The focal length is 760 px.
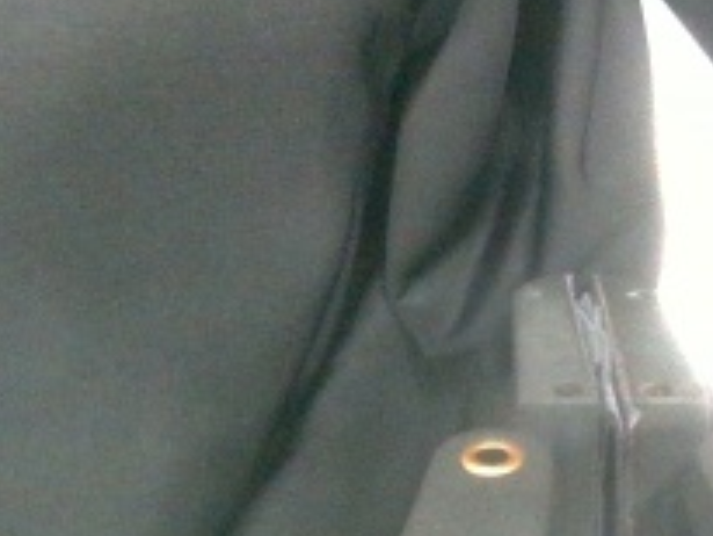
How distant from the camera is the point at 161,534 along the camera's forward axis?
0.337 ft

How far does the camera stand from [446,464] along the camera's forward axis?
0.07m

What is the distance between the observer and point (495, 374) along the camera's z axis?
13.0 cm

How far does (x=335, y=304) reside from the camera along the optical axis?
130 millimetres

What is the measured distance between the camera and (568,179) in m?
0.14

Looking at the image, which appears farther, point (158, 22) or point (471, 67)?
point (471, 67)

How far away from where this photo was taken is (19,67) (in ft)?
0.35

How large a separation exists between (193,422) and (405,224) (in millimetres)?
50

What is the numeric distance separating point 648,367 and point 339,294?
0.201ft

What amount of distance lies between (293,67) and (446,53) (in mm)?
36

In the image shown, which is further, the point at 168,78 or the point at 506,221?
the point at 506,221

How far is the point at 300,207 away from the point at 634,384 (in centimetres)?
6.4

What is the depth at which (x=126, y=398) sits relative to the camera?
0.352 ft

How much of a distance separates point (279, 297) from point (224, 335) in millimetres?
10

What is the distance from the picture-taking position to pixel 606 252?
0.14 m

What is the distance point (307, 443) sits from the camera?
123 millimetres

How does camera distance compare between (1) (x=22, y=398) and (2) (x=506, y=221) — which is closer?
(1) (x=22, y=398)

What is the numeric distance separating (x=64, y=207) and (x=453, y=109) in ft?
0.22

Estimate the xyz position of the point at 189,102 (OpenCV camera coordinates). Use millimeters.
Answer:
(-23, -23, 115)

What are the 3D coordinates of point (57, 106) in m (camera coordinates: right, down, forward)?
(-0.038, -0.021, 0.107)

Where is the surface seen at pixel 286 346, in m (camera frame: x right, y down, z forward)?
(-0.010, 0.012, 0.119)
